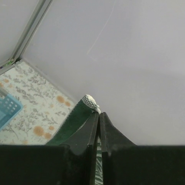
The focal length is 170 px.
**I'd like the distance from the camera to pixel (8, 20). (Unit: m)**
0.536

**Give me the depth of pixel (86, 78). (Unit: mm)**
762

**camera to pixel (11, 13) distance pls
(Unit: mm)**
521

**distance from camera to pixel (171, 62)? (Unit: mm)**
625

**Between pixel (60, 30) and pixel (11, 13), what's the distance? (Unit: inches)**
7.8

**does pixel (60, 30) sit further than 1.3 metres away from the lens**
No.

